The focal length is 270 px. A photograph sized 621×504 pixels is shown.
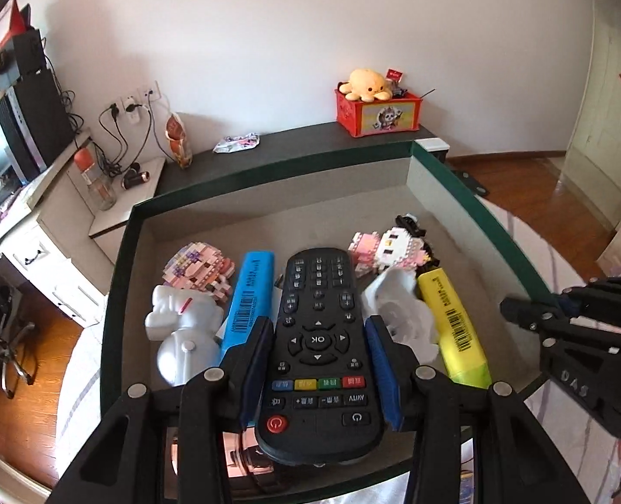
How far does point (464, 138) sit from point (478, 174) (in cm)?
27.3

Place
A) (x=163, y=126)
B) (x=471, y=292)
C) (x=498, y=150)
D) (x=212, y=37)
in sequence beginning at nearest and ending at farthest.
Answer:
(x=471, y=292), (x=212, y=37), (x=163, y=126), (x=498, y=150)

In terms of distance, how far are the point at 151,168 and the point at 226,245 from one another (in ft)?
3.258

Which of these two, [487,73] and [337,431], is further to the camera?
[487,73]

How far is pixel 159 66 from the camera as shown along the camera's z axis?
73.4 centimetres

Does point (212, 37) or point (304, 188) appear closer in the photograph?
point (304, 188)

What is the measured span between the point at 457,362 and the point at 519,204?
1751 millimetres

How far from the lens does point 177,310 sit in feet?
0.475

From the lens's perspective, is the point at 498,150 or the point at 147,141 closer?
the point at 147,141

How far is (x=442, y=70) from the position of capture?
1041mm

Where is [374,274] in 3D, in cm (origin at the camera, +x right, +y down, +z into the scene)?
(4.8, 1.7, 19.8)

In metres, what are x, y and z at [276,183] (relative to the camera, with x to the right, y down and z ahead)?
(-0.031, -0.063, 0.238)

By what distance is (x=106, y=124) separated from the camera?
0.791 meters

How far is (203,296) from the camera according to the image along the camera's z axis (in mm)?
164

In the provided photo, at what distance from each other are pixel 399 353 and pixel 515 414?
4.7cm

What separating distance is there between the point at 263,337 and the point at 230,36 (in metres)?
1.120

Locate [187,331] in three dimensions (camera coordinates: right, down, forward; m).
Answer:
(-0.072, 0.046, 0.139)

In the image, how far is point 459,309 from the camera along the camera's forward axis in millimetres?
154

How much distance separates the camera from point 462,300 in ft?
0.598

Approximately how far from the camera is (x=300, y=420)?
7.8 centimetres

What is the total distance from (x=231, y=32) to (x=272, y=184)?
96.8 centimetres

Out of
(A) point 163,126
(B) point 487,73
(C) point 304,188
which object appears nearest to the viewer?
(C) point 304,188

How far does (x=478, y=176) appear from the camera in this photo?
1.493 m
